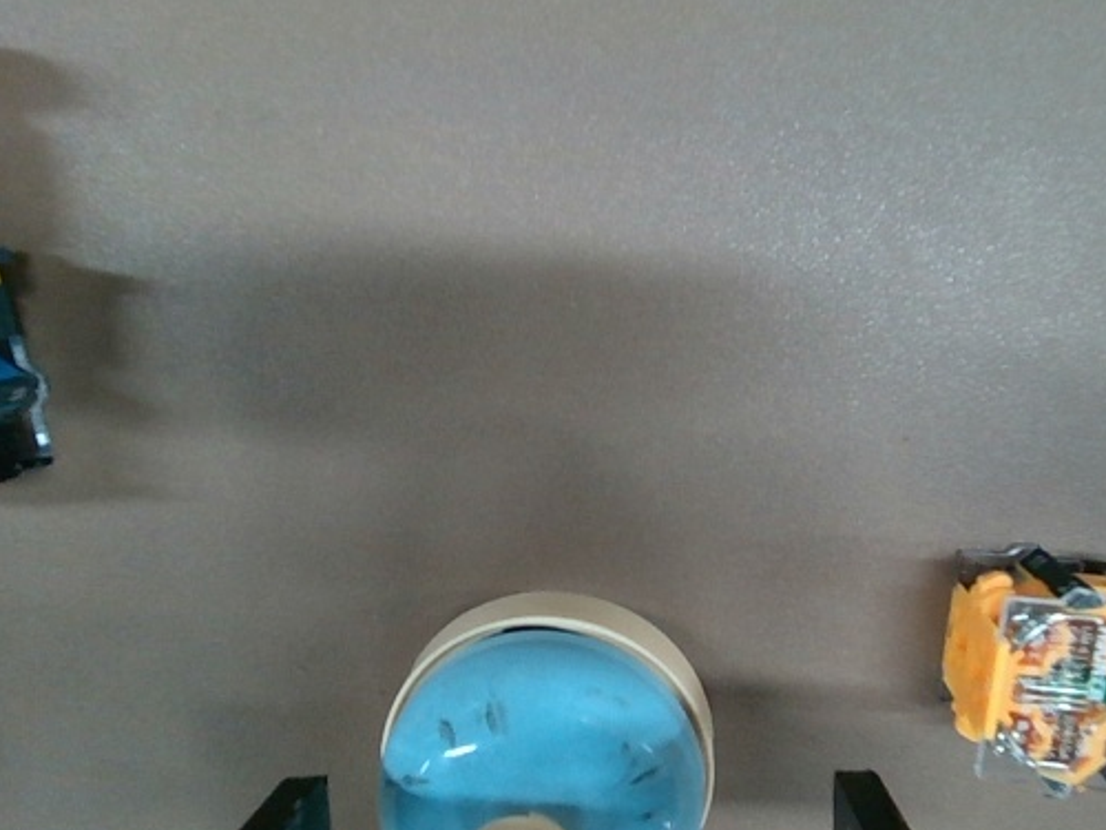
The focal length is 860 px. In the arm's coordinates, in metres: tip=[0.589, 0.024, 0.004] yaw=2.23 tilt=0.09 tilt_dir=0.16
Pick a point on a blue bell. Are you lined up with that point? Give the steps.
Blue bell: at (547, 771)
Where the gripper would land: (581, 788)
Gap right in the picture ≈ -0.004 m
Gap up in the picture ≈ 0.017 m
Picture right, in the arm's axes = (cos(yaw), sin(yaw)) = (cos(2.23), sin(2.23)) = (-0.612, 0.790)
Picture up, in the arm's axes = (-sin(yaw), cos(yaw)) = (-0.790, -0.612)
Move = gap right × picture right + gap up × picture up = -0.004 × (-0.612, 0.790) + 0.017 × (-0.790, -0.612) = (-0.011, -0.014) m
New position = tip + move = (0.589, 0.024) + (-0.011, -0.014) = (0.578, 0.010) m
Length of the move = √((-0.011)² + (-0.014)²) = 0.018 m
Lined up (within 0.02 m)? 0.018 < 0.02, so yes
